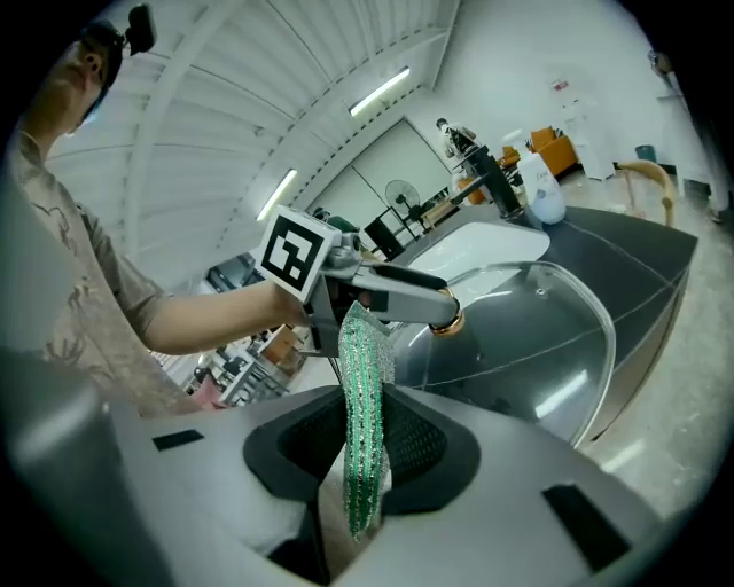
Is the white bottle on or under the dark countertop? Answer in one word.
On
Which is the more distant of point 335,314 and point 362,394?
Point 335,314, I'd say.
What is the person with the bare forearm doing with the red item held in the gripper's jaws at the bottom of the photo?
The item in the gripper's jaws is green and silvery, not red.
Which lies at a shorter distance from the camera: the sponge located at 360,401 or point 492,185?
The sponge located at 360,401.
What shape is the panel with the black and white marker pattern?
The panel is square.
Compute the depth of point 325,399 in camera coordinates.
It's 8.0 cm away.
